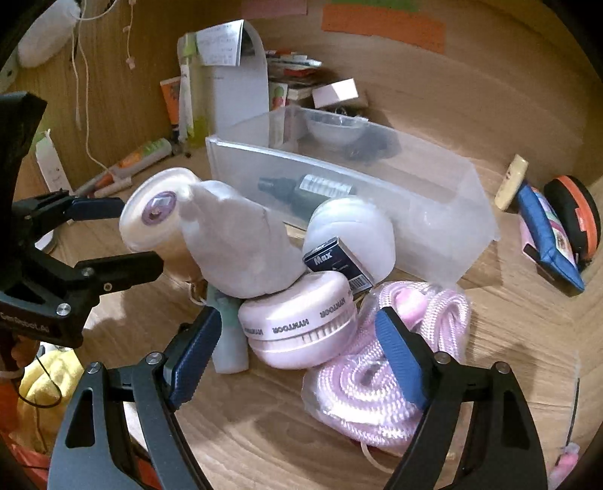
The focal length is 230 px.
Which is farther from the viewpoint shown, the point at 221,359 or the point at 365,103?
the point at 365,103

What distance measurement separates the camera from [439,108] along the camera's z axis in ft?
0.901

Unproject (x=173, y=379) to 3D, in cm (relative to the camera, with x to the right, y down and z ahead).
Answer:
(-4.0, 4.2, 5.9)

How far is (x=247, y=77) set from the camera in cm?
27.0

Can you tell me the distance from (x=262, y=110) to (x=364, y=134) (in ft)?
0.514

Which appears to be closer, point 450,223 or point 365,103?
point 450,223

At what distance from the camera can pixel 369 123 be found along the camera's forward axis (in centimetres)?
24.7

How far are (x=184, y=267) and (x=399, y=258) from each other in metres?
0.160

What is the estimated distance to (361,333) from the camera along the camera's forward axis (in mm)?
116

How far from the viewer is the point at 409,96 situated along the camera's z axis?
11.37 inches

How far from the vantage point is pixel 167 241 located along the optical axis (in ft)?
0.382

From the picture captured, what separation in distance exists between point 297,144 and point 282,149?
37 millimetres

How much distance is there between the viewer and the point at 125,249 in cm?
19.1

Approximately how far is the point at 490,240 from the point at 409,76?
31.3 centimetres

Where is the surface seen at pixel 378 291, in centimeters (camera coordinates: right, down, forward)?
(5.2, 2.6, 14.3)

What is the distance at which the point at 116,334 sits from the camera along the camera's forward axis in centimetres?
13.1

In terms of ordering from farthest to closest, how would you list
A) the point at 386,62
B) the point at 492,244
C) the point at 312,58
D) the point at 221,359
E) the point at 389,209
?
1. the point at 312,58
2. the point at 386,62
3. the point at 492,244
4. the point at 389,209
5. the point at 221,359

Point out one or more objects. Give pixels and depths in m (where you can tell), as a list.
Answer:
- clear plastic bin (433, 210)
- white cloth (237, 241): 0.102 m
- pink round case (297, 323): 0.096 m
- bagged pink rope (381, 369)
- dark bottle (305, 188): 0.178 m
